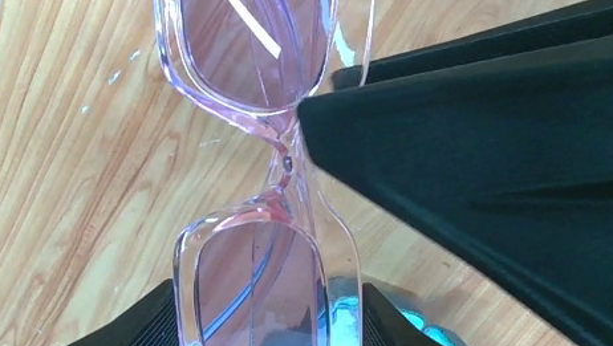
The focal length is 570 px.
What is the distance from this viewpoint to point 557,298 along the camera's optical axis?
103mm

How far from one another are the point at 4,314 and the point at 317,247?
179 mm

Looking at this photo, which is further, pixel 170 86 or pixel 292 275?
pixel 170 86

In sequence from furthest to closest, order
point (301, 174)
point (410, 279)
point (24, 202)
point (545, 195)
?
point (410, 279), point (24, 202), point (301, 174), point (545, 195)

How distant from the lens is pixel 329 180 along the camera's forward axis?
26.2 centimetres

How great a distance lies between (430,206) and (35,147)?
16.4 cm

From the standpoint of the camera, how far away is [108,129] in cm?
21.8

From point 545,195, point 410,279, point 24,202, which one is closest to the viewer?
point 545,195

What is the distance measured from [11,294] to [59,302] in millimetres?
20

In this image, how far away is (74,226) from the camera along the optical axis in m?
0.23

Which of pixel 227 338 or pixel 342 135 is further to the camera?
pixel 227 338

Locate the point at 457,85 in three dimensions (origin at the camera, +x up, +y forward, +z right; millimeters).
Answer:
(14, 96, 25)

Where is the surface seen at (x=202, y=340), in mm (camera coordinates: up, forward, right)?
(-40, 134, -25)

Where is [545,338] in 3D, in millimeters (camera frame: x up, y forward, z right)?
(-110, 372, 158)

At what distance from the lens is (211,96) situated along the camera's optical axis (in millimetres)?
117

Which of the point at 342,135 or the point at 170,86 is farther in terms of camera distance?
the point at 170,86

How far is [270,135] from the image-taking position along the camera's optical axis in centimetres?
11.9

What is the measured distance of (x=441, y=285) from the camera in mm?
317

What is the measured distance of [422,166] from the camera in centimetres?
10.4

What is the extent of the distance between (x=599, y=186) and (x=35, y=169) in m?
0.20

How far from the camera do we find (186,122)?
228 mm
